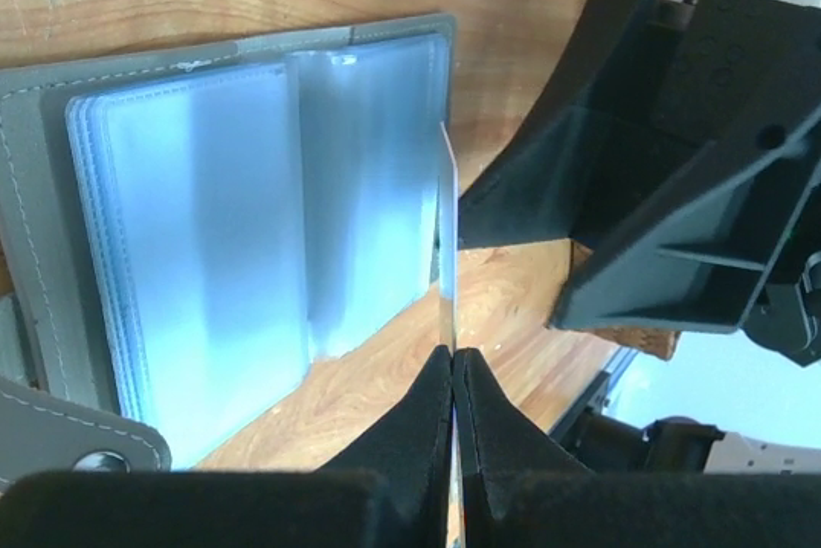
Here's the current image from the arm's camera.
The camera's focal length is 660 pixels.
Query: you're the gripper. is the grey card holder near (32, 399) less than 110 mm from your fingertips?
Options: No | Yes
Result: Yes
